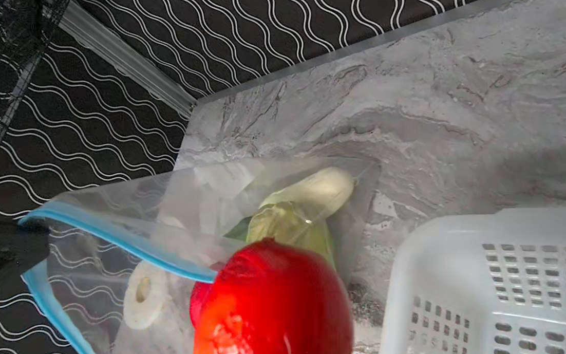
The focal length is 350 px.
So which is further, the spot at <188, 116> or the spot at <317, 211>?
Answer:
spot at <188, 116>
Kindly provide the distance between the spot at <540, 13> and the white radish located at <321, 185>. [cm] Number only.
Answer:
27.2
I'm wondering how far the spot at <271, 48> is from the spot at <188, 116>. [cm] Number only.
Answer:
30.3
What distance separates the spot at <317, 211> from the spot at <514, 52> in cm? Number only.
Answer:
25.0
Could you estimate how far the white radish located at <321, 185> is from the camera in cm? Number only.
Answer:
38.9
